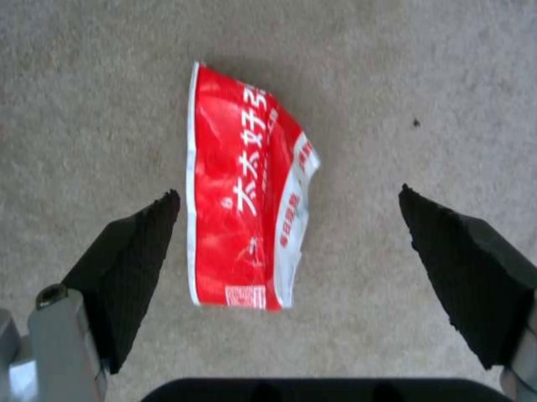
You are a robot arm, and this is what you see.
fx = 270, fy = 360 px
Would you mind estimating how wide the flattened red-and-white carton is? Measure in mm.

97 millimetres

